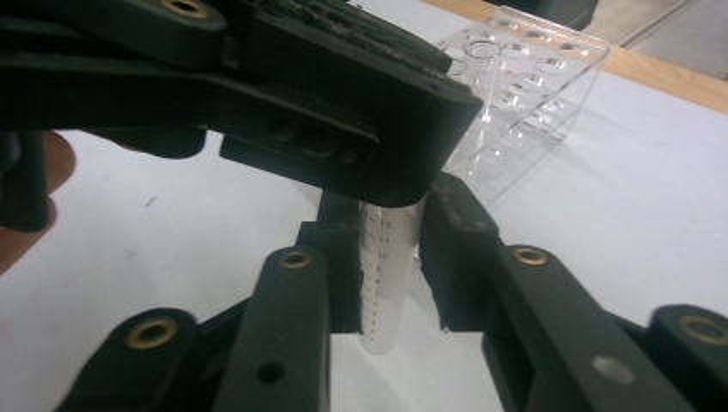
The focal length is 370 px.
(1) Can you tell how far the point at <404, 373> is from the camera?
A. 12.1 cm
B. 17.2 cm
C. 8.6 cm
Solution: B. 17.2 cm
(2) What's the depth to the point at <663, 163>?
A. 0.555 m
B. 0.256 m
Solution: B. 0.256 m
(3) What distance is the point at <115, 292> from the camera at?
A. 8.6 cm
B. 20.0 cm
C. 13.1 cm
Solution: B. 20.0 cm
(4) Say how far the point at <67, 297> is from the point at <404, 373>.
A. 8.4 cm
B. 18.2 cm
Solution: B. 18.2 cm
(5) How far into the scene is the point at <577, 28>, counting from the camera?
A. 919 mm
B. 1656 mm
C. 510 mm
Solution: B. 1656 mm
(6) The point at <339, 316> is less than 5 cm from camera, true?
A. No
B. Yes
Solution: A. No
